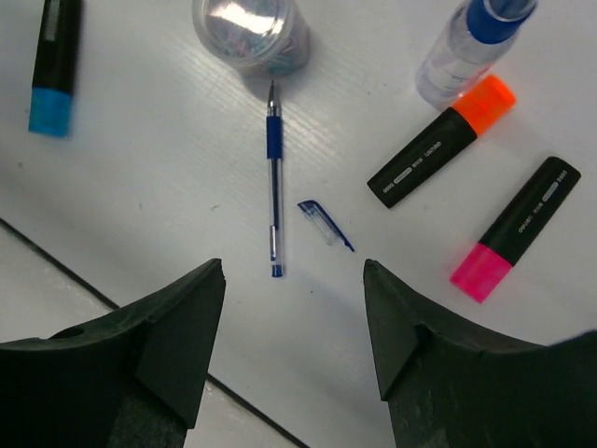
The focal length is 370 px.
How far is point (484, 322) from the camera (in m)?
0.253
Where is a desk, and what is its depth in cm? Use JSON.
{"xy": [140, 215], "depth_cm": 27.4}
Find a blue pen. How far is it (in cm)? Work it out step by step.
Pixel: (274, 186)
Opposite edges: (274, 82), (275, 276)
Apparent size = sqrt((275 - 274)^2 + (276 - 82)^2) = 194 px
Actual size ≈ 13.7 cm
Depth = focal length * actual size / apparent size = 370 * 13.7 / 194 = 26.1 cm
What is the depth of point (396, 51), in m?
0.246
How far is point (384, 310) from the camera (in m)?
0.108
